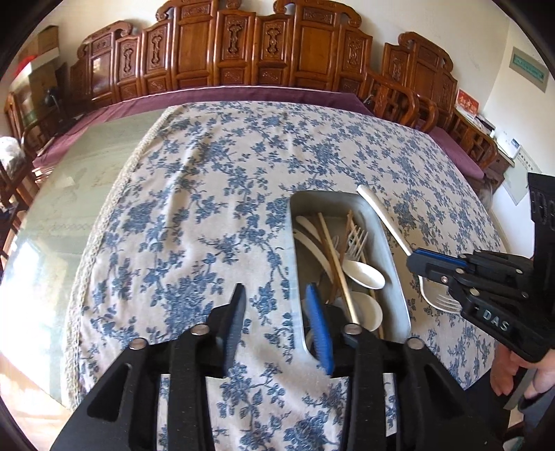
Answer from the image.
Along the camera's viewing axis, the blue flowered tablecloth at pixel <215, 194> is 33.1 cm out.
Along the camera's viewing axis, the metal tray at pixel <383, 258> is 24.9 cm out.
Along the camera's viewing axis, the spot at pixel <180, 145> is 40.6 cm out.
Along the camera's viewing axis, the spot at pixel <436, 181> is 44.5 cm out.
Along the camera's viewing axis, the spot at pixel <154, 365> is 6.5 cm out.
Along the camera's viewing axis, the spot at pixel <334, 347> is 7.7 cm out.
